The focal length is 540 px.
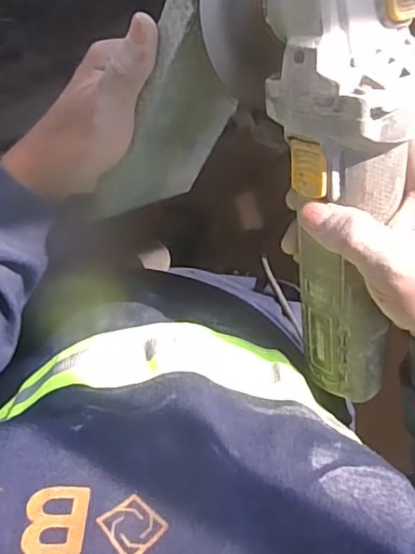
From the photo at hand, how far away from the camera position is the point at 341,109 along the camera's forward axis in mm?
239

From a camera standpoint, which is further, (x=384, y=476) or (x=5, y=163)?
(x=5, y=163)

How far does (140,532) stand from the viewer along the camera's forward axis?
21.0 centimetres

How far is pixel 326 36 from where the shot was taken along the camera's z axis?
9.27 inches

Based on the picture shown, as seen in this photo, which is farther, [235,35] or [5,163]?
[5,163]

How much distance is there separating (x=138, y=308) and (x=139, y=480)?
0.14m

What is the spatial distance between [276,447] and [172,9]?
0.728ft

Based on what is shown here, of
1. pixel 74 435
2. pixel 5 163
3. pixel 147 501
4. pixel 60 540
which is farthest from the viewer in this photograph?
pixel 5 163

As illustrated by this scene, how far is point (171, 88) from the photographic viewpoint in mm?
294

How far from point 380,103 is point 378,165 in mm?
38

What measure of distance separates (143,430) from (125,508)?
0.129ft

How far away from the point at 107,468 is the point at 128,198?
0.19 meters

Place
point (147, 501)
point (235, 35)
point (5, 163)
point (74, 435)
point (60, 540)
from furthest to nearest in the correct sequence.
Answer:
1. point (5, 163)
2. point (235, 35)
3. point (74, 435)
4. point (147, 501)
5. point (60, 540)

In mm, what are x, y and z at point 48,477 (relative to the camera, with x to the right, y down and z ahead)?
(-67, 84, 226)

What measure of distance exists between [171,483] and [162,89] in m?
0.20

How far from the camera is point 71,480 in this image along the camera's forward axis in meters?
0.23

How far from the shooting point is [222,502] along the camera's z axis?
223mm

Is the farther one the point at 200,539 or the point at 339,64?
the point at 339,64

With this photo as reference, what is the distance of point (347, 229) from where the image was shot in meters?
0.26

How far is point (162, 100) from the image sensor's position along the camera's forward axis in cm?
29.8

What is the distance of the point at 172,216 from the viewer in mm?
1289

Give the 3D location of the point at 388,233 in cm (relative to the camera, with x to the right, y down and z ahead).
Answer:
(9.1, -2.2, 27.2)

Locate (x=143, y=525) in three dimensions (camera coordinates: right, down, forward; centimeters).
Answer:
(-2.6, 9.9, 21.3)
